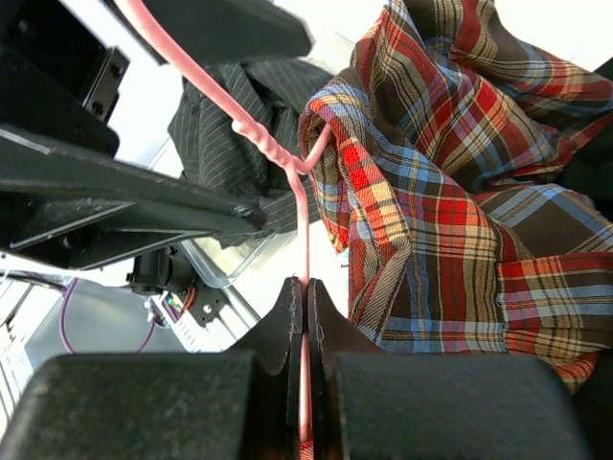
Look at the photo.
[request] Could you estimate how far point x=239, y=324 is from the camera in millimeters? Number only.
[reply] 614
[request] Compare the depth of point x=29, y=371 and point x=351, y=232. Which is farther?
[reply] point x=29, y=371
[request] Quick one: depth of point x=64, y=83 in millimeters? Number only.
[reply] 147
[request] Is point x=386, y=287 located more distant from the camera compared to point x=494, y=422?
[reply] Yep
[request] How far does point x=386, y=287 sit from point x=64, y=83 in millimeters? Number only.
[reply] 152
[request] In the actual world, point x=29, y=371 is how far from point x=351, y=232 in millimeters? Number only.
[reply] 952
